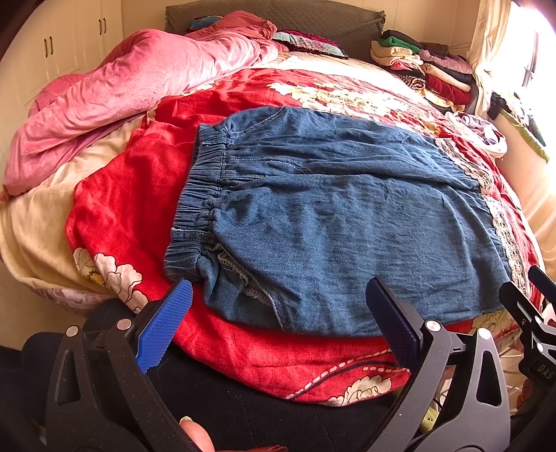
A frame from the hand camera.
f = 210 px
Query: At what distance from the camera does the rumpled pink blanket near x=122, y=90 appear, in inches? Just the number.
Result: 11.2
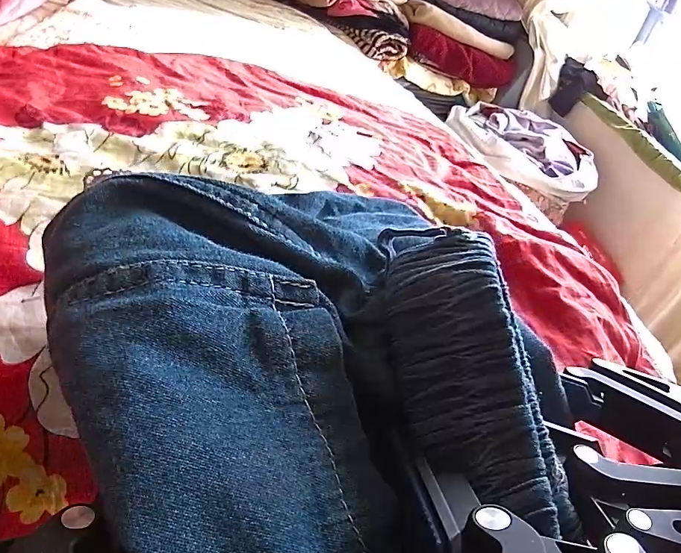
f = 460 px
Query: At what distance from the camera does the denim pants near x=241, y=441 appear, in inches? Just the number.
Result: 3.4
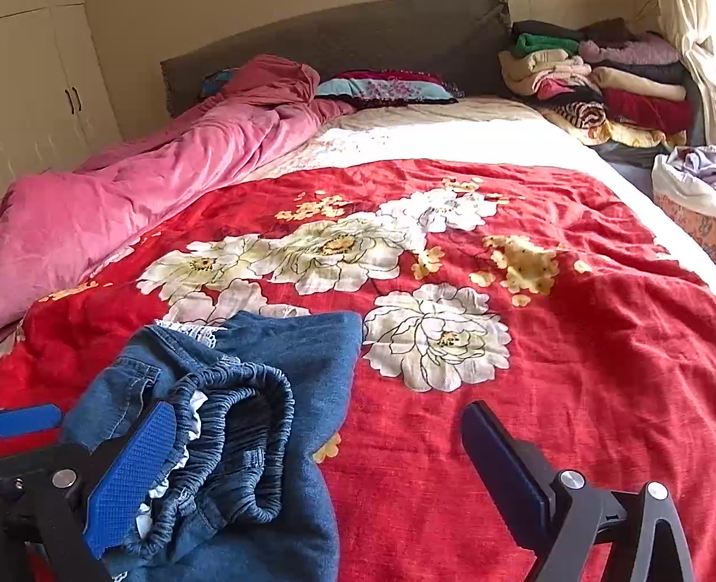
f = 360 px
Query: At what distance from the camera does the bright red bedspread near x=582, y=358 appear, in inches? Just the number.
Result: 8.5
